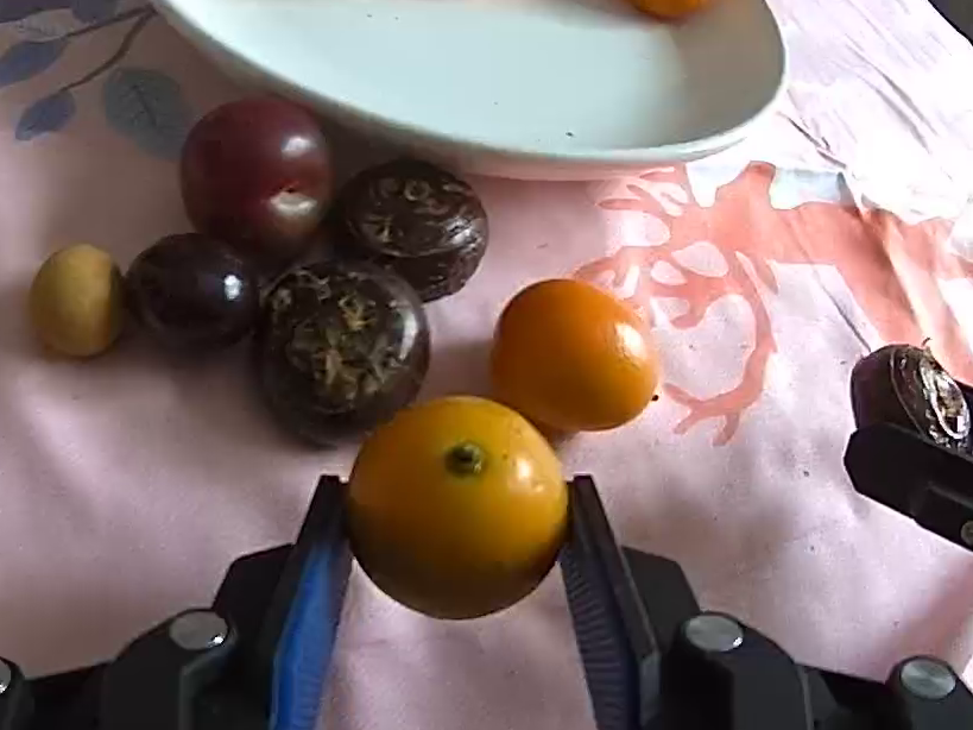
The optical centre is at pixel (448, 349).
What is the position of the plum in inches, measured from the camera along the axes x right, y up, z backward?
-1.8, 1.2, -6.3
